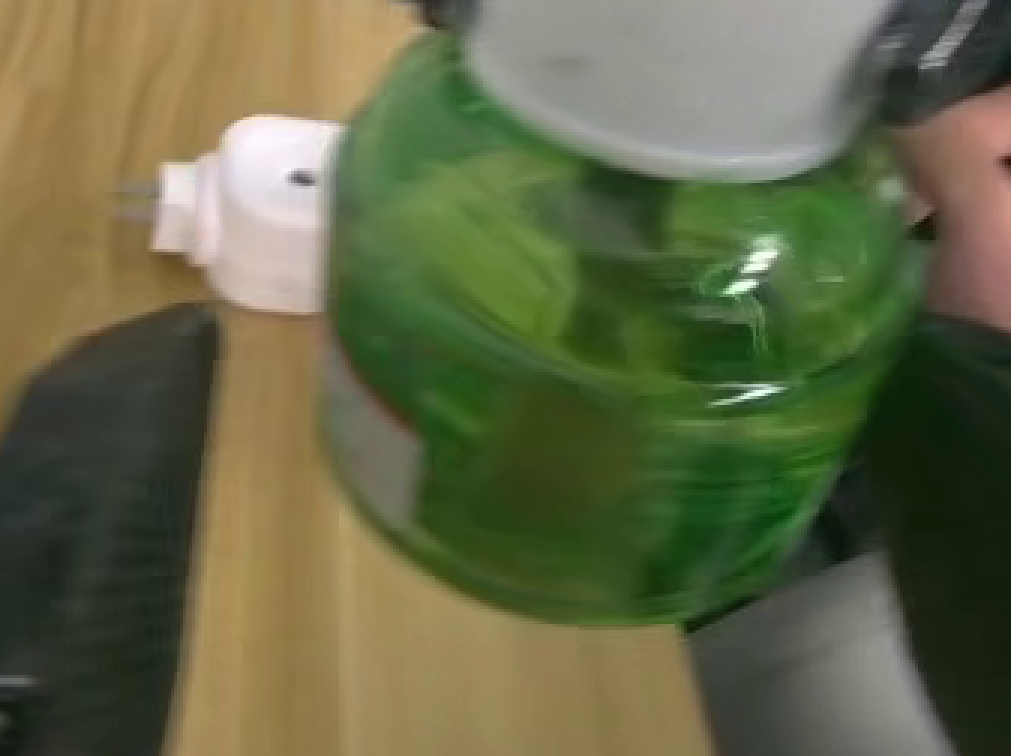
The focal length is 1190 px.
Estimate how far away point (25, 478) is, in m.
0.068
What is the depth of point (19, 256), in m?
0.381
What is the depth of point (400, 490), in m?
0.094
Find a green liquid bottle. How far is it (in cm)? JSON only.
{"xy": [598, 388], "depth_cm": 7.8}
